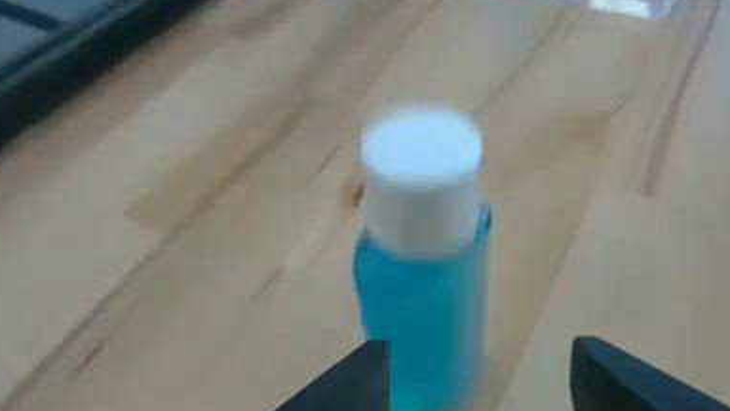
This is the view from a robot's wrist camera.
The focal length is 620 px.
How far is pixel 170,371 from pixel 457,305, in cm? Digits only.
9.9
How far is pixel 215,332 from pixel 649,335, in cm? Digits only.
13.6
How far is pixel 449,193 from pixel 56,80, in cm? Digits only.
23.6
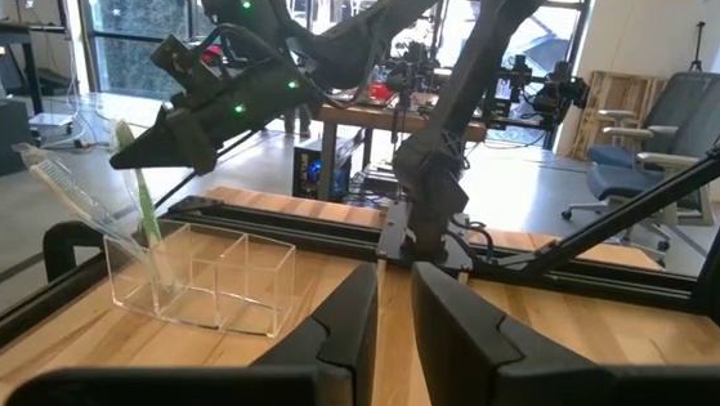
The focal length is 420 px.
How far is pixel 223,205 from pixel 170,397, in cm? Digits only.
65.0
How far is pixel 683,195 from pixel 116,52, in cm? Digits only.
518.2
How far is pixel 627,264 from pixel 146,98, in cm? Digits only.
496.2
